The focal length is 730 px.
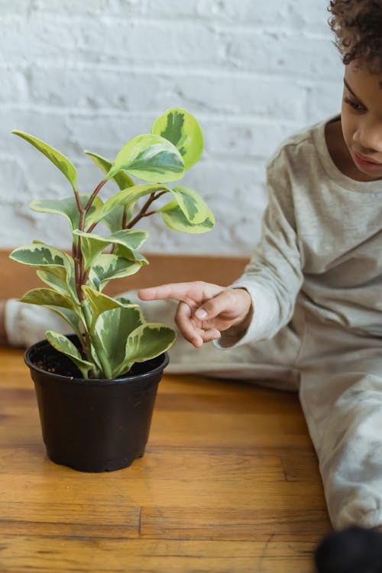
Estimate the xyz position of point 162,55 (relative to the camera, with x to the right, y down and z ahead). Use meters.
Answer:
(-0.05, -0.43, 1.37)

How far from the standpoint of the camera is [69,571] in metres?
0.77

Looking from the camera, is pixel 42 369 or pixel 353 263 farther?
pixel 353 263

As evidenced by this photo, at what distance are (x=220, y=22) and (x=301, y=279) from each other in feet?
1.75

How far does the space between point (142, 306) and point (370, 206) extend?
43 cm

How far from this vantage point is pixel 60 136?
4.57 feet

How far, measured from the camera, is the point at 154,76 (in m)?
1.38

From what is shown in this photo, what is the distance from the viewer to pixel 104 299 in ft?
2.73

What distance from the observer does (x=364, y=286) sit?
116 centimetres

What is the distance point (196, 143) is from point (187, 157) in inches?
0.8

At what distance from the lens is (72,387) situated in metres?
0.90

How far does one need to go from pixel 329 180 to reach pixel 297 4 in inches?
17.2

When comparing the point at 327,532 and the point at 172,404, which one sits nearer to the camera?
the point at 327,532

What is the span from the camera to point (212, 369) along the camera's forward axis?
127cm

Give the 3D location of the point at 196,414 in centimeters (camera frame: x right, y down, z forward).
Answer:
(1, 20, 117)

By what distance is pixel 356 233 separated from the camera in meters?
1.13

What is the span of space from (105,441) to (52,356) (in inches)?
5.6

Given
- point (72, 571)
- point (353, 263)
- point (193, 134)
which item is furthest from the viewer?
point (353, 263)

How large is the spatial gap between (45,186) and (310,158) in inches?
21.6

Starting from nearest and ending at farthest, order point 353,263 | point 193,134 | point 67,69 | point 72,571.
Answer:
point 72,571 → point 193,134 → point 353,263 → point 67,69

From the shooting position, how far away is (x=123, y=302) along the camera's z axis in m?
0.97

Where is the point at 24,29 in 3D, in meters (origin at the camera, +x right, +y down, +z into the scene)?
(-0.31, -0.47, 1.35)

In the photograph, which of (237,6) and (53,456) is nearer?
(53,456)
